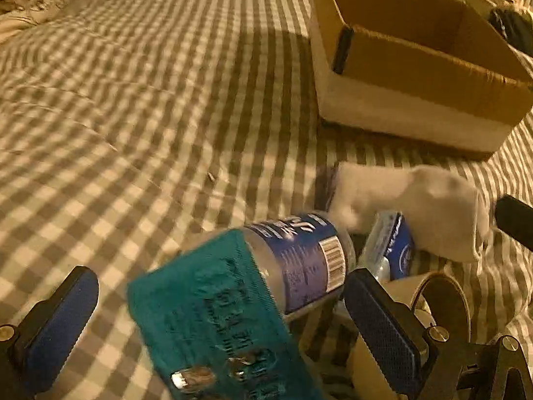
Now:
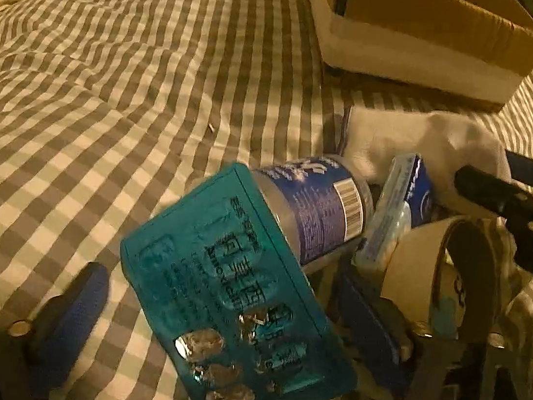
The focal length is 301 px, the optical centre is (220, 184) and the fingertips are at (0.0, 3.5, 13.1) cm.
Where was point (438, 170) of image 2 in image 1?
[419, 223]
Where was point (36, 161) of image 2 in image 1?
[50, 206]
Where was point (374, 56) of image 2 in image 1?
[369, 113]
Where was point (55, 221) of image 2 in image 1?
[69, 265]
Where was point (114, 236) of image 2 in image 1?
[122, 281]
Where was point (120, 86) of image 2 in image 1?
[127, 129]
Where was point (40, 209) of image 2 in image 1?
[55, 253]
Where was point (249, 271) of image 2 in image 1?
[240, 321]
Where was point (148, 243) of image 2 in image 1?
[151, 290]
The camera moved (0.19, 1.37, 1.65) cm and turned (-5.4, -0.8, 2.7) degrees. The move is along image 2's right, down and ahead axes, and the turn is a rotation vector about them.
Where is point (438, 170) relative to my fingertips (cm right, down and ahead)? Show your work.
Same point in image 1: (419, 223)
Lens distortion: too large to triangulate
Depth ≈ 14.6 cm
Right of the camera ≈ 13.1 cm
Down from the camera ≈ -0.9 cm
From the fingertips = (right, down, depth) − fingertips = (13.1, -0.9, 14.6) − (0.0, 3.5, 13.1) = (13.1, -4.4, 1.5) cm
Between the fingers? no
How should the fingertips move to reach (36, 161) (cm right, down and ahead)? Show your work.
Same point in image 1: (50, 206)
Lens distortion: too large to triangulate
Depth ≈ 12.5 cm
Right of the camera ≈ -8.8 cm
Down from the camera ≈ -1.1 cm
From the fingertips = (right, down, depth) − fingertips = (-8.8, -1.1, 12.5) − (0.0, 3.5, 13.1) = (-8.8, -4.6, -0.6) cm
Between the fingers? no
